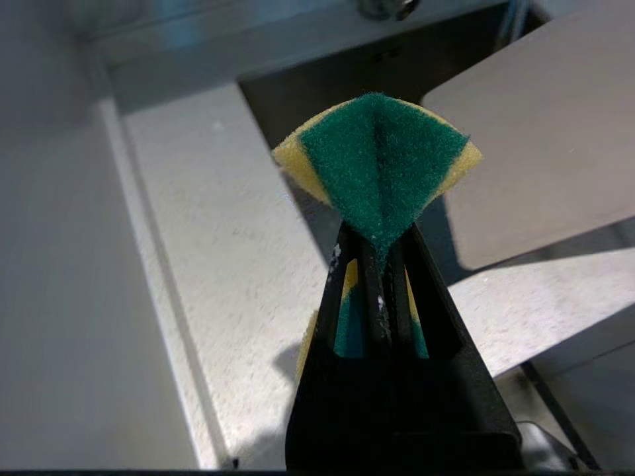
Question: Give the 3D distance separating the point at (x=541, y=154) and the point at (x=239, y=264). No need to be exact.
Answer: 337 mm

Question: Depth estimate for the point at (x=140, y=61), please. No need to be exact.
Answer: 641 mm

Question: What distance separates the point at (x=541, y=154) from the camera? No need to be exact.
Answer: 423 mm

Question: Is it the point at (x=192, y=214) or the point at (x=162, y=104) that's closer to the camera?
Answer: The point at (x=192, y=214)

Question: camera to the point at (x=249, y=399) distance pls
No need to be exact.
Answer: 413 mm

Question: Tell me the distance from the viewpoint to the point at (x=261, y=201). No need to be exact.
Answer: 520 mm

